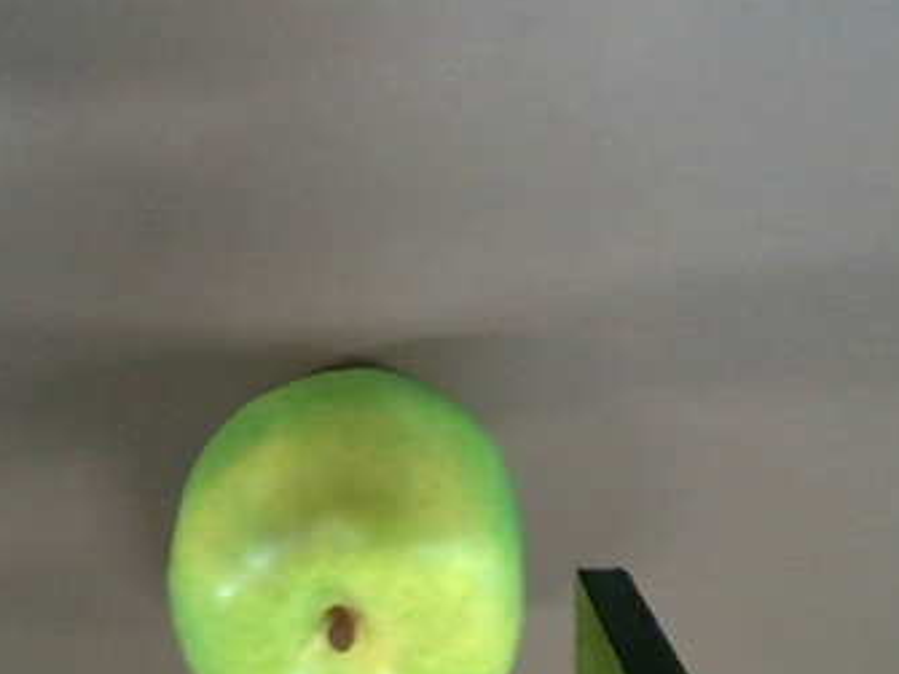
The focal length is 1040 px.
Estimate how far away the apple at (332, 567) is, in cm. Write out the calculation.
Actual size ≈ 7.3 cm
Edges: (169, 609), (518, 521)
Size in pixels = sqrt((518 - 169)^2 + (609 - 521)^2) = 360 px
Distance = focal length * actual size / size in pixels = 1040 * 7.3 / 360 = 21.1 cm
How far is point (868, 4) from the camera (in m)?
0.23
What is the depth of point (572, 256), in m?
0.25
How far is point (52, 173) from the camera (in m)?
0.25
